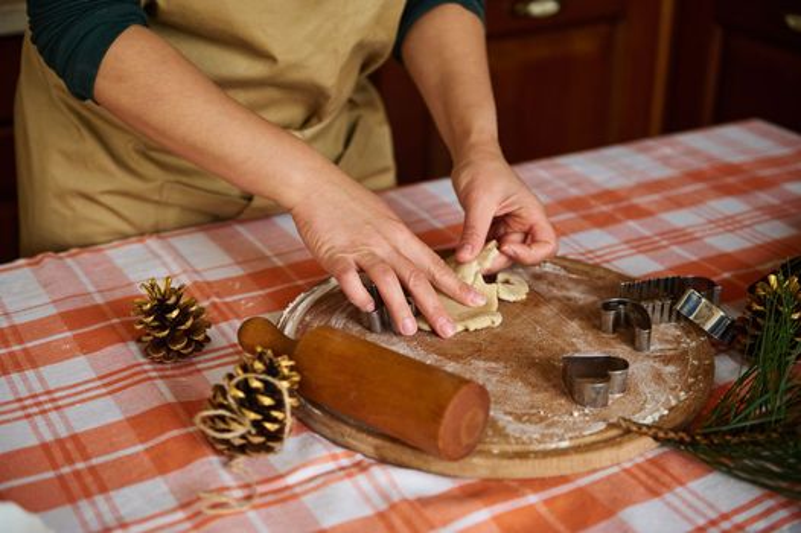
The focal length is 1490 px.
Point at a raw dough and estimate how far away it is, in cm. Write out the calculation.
Position in the image: (489, 290)
Edge pixels: (425, 329), (512, 273)
Apparent span = √((512 - 425)² + (329 - 273)²) = 103 px
Actual span ≈ 9.0 cm
Distance = focal length × actual span / apparent span = 1490 × 9.0 / 103 = 130.2 cm
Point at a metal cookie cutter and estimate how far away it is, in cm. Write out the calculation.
Position in the image: (667, 294)
Edge pixels: (622, 297), (719, 288)
Apparent span = √((719 - 622)² + (297 - 288)²) = 97 px
Actual span ≈ 8.6 cm
Distance = focal length × actual span / apparent span = 1490 × 8.6 / 97 = 132.1 cm
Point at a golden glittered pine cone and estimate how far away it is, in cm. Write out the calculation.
Position in the image: (252, 405)
Edge pixels: (221, 451), (287, 357)
Apparent span = √((287 - 221)² + (451 - 357)²) = 115 px
Actual span ≈ 8.4 cm
Distance = focal length × actual span / apparent span = 1490 × 8.4 / 115 = 108.8 cm
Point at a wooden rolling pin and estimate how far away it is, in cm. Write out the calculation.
Position in the image: (379, 387)
Edge pixels: (239, 329), (483, 430)
Apparent span = √((483 - 239)² + (430 - 329)²) = 264 px
Actual span ≈ 19.3 cm
Distance = focal length × actual span / apparent span = 1490 × 19.3 / 264 = 108.9 cm
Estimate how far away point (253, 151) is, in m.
1.296
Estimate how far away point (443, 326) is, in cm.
123.0
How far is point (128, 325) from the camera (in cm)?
130.1
